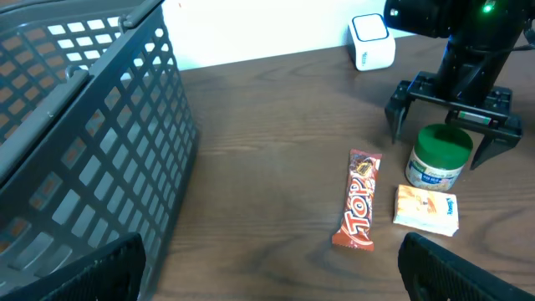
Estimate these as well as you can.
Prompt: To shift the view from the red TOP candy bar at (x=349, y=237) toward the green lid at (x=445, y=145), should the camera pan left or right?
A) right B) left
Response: A

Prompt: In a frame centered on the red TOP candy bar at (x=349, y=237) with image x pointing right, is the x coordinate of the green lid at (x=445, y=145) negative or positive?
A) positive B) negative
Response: A

